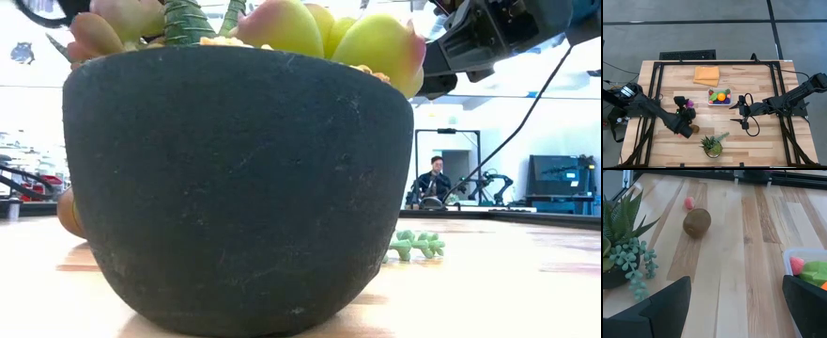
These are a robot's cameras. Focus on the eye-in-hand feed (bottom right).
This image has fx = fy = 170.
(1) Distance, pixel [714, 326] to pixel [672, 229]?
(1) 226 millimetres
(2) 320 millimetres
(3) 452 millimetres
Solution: 1
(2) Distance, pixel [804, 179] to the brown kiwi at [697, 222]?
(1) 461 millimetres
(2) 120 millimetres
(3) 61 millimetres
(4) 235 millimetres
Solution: 1
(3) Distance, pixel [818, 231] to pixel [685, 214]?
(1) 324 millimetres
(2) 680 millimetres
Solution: 1
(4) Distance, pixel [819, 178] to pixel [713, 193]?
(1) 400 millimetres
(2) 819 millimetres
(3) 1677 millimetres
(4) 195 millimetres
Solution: 1
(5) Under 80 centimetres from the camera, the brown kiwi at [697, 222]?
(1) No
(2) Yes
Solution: 2
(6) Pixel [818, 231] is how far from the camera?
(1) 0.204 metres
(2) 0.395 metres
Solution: 2
